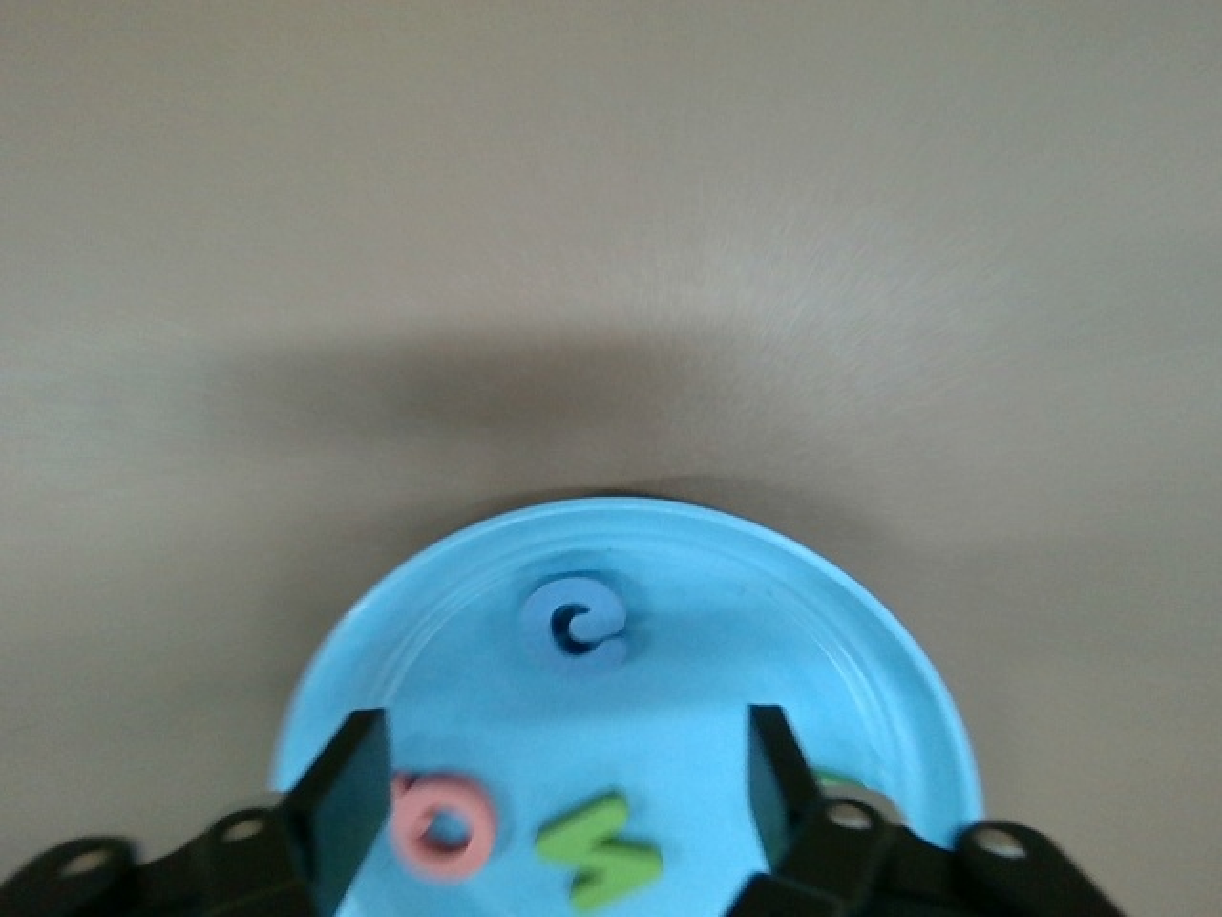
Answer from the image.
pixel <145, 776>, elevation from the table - 0.0 inches
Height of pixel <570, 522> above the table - 0.6 inches
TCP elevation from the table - 2.5 inches
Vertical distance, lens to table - 8.6 inches
